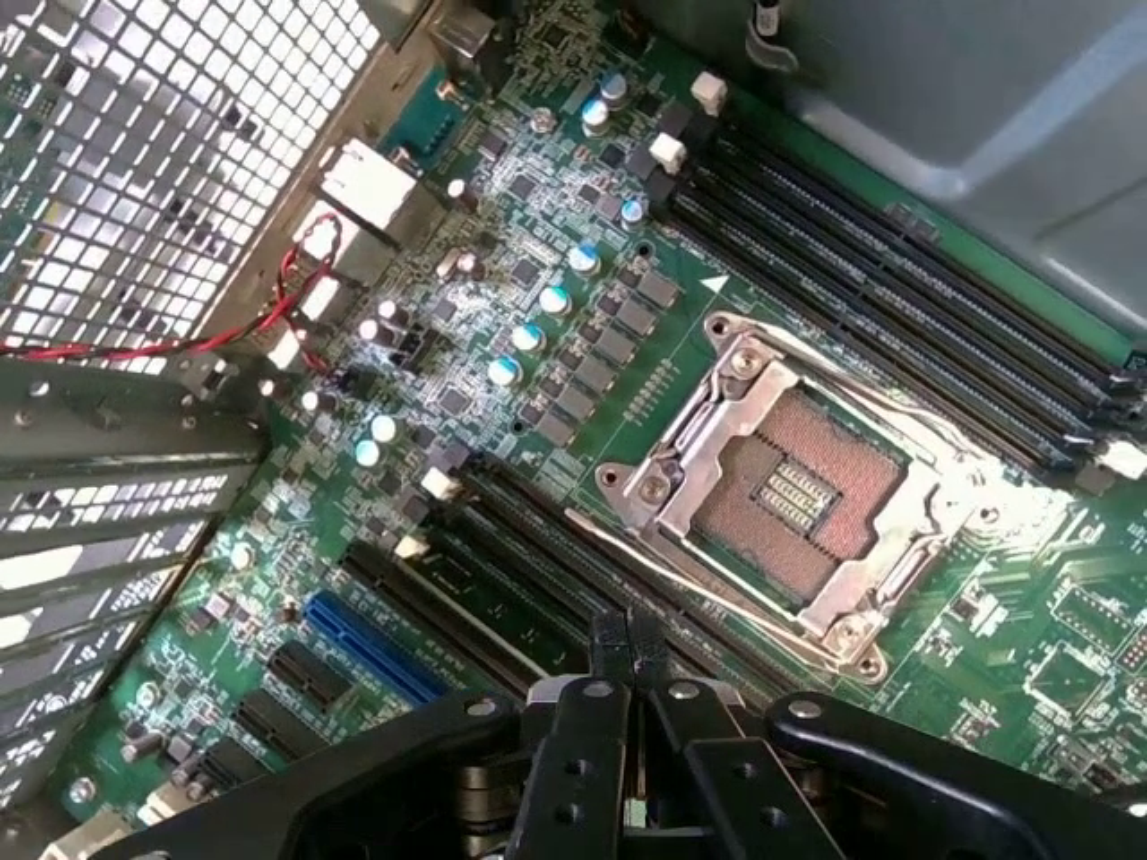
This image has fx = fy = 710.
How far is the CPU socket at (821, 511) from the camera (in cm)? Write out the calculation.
True span ≈ 8.3 cm
Endpoints: (668, 426), (925, 569)
Apparent span = sqrt((925 - 668)^2 + (569 - 426)^2) = 294 px
Depth = focal length * true span / apparent span = 710 * 8.3 / 294 = 20.0 cm
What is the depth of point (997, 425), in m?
0.196
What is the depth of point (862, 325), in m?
0.204
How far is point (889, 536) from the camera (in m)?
0.199
